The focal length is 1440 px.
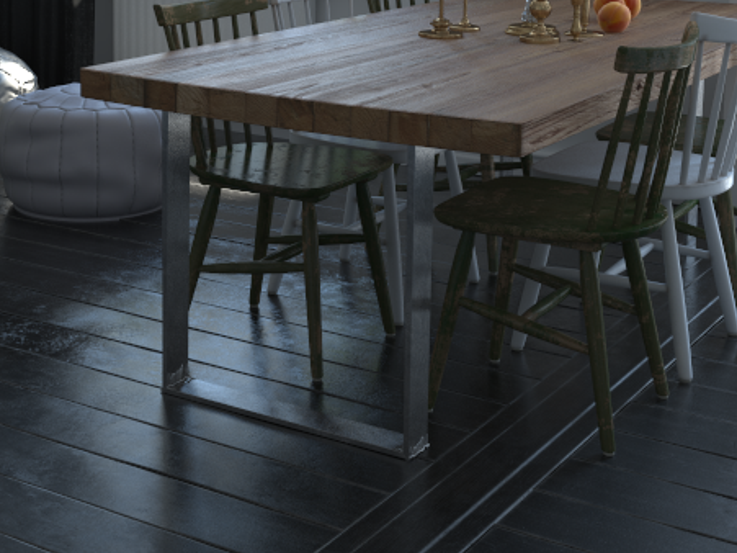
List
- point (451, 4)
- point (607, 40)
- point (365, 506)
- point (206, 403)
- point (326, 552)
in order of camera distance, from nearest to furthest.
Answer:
point (326, 552) < point (365, 506) < point (206, 403) < point (607, 40) < point (451, 4)

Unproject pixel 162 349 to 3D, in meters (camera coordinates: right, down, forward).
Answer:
(-0.45, 0.16, 3.19)

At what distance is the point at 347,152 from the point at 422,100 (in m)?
0.82

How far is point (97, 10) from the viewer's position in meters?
6.18

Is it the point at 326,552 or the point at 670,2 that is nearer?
the point at 326,552

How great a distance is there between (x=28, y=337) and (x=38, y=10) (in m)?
2.81

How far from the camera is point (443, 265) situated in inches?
165

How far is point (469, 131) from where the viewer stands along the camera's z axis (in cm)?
257

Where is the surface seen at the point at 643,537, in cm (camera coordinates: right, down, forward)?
(48, 45, 266)

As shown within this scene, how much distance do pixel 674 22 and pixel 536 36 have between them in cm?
64

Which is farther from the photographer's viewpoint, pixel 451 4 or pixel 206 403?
pixel 451 4

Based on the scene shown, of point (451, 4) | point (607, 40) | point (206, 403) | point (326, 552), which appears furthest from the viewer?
point (451, 4)

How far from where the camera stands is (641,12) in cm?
423

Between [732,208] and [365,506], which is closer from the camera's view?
[365,506]

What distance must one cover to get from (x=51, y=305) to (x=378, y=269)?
0.88m

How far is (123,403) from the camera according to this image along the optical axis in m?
3.16

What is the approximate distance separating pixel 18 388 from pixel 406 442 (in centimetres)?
89

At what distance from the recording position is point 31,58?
20.1 feet

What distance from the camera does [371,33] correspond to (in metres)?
3.65

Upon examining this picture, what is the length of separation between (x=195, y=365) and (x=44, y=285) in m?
0.73

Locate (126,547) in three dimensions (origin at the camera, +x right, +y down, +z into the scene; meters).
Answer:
(-0.42, 0.46, 2.56)

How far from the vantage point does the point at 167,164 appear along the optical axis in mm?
3061

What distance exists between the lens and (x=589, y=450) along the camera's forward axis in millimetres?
3008
